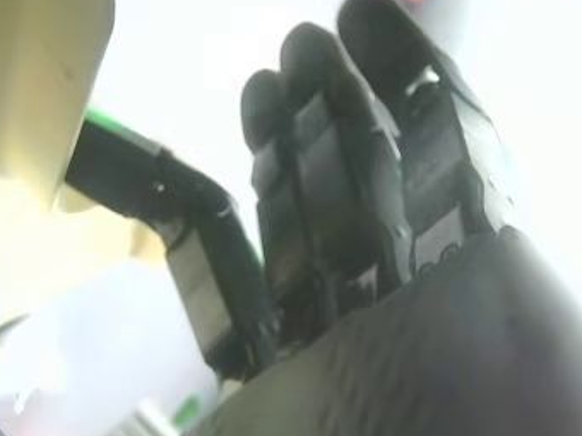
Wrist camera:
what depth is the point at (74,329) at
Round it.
About 28 centimetres
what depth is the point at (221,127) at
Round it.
About 26 centimetres
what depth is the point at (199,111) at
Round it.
About 24 centimetres
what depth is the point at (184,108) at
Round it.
About 23 centimetres
